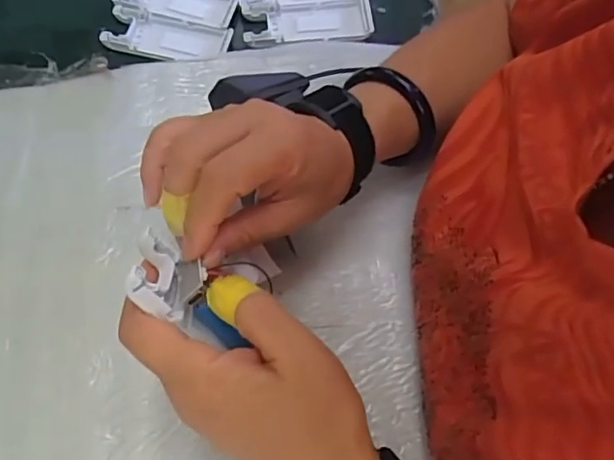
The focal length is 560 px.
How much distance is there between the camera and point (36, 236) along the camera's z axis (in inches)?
14.43

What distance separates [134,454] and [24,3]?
1.248ft

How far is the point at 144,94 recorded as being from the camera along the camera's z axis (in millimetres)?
416

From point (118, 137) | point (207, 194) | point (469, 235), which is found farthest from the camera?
point (118, 137)

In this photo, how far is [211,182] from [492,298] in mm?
143

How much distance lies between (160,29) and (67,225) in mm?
187

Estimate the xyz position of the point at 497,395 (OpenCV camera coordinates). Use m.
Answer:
(0.084, 0.075, 0.276)

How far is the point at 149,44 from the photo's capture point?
445 mm

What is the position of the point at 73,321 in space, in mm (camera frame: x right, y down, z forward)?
(-153, 59, 353)

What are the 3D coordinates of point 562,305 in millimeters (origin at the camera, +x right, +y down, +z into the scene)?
(102, 30, 248)

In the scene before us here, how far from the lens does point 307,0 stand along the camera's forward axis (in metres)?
0.478

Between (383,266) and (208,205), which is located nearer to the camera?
(208,205)

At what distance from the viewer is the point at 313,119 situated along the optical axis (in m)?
0.309

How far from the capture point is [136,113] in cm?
41.1

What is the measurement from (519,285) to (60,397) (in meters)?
0.268

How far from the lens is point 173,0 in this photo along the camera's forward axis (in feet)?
1.539

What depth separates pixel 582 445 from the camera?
0.767ft

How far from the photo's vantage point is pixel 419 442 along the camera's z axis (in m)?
0.350

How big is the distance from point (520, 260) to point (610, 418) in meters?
0.082

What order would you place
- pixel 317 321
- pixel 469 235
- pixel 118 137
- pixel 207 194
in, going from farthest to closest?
pixel 118 137 → pixel 317 321 → pixel 469 235 → pixel 207 194

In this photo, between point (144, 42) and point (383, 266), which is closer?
point (383, 266)

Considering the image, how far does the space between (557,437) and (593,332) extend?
0.045 m

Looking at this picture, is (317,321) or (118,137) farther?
(118,137)
